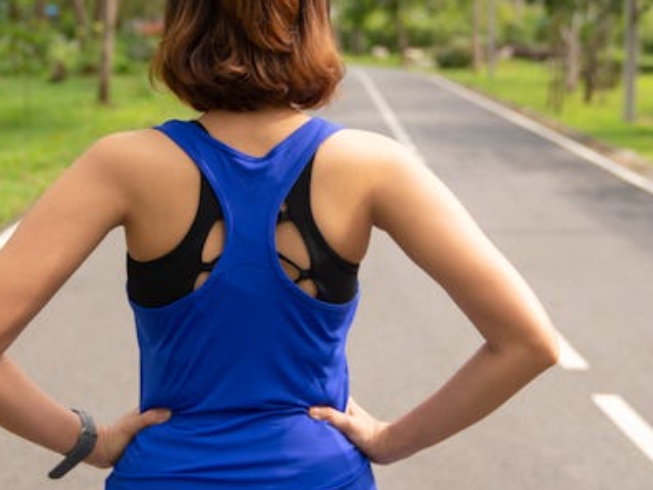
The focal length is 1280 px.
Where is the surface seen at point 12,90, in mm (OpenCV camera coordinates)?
(-9028, -4444, 36597)

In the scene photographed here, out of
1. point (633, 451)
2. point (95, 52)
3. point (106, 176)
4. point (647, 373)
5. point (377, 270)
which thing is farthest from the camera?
point (95, 52)

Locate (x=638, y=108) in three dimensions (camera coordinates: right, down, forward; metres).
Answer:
(8.22, -3.59, 33.53)

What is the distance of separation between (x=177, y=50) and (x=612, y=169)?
16.7 meters

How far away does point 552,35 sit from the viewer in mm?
38849

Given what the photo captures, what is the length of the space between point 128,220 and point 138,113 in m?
26.6

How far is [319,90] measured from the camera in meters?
1.85

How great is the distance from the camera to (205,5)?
179 centimetres

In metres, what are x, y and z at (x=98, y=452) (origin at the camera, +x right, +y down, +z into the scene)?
(-0.35, 0.32, 1.99)

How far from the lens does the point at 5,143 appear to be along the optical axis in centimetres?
2065

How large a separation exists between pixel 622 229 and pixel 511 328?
1108 centimetres

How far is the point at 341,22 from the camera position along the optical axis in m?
78.5

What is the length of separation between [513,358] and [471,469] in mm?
3682

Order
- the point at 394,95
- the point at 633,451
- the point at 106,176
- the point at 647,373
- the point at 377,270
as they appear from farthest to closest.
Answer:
1. the point at 394,95
2. the point at 377,270
3. the point at 647,373
4. the point at 633,451
5. the point at 106,176

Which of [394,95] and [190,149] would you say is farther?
[394,95]

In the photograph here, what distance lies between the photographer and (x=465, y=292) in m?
1.83

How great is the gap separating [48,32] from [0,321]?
20.8 m

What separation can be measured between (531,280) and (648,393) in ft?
10.2

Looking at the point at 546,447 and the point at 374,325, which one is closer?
the point at 546,447

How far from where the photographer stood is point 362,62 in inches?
2743

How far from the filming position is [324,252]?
1.80 m

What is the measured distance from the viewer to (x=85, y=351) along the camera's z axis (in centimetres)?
742

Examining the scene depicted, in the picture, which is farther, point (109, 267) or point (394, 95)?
point (394, 95)
